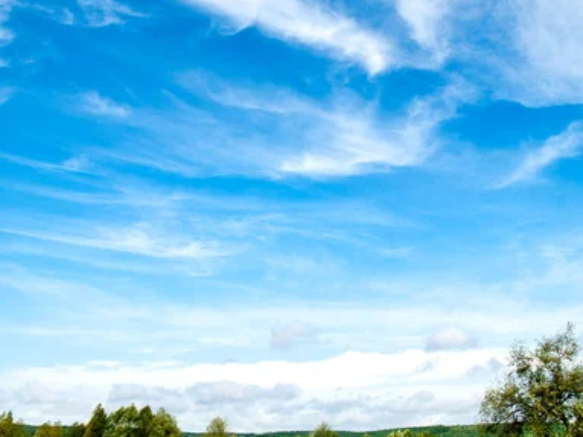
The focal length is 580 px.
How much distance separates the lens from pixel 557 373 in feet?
180

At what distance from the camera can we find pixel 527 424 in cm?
5554

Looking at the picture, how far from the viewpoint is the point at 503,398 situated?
56.3m

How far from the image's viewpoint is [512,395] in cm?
5600

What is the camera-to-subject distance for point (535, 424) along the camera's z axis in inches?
2150

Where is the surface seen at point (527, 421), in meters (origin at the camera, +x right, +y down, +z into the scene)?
(22.61, 19.34, 55.59)

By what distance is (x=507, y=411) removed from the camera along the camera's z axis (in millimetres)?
56458

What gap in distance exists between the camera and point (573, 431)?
41.6 metres

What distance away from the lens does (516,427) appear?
185 ft

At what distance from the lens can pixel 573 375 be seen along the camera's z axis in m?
53.9
